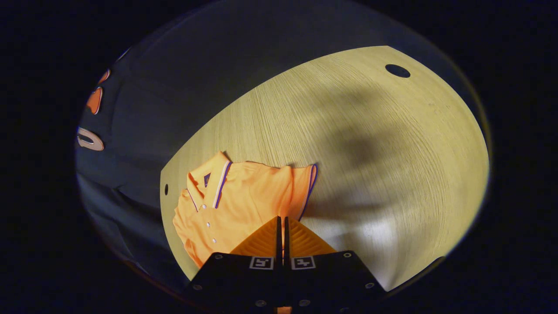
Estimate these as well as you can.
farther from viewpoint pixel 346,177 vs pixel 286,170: pixel 286,170
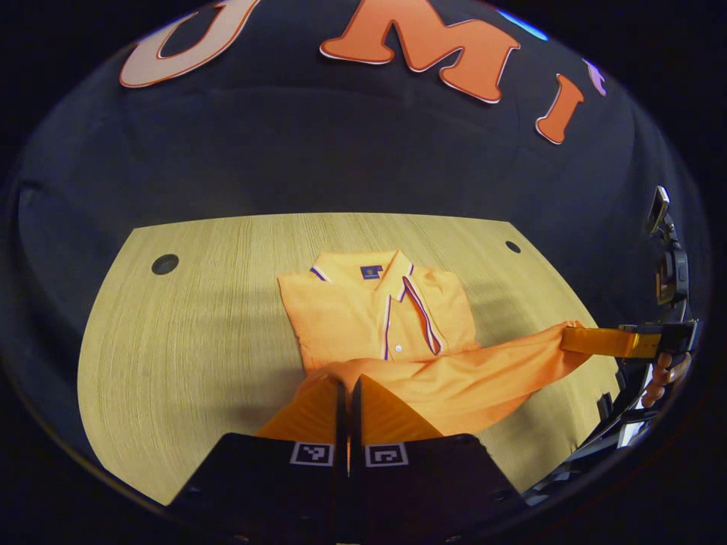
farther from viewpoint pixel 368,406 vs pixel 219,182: pixel 219,182
